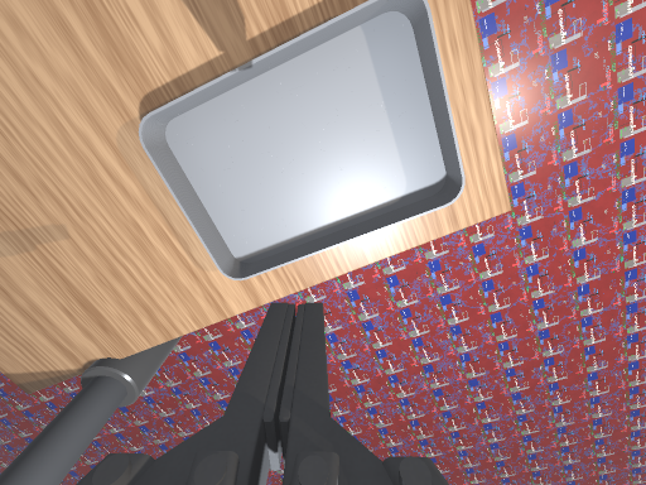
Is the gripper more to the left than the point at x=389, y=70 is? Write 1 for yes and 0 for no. 1
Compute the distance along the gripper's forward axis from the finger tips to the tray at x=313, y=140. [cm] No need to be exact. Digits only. 24
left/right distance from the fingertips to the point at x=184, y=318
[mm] left: 198
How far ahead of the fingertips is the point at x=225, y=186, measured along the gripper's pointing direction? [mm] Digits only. 242
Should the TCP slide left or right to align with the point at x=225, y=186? left
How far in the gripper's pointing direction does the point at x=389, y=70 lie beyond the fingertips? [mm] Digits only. 241
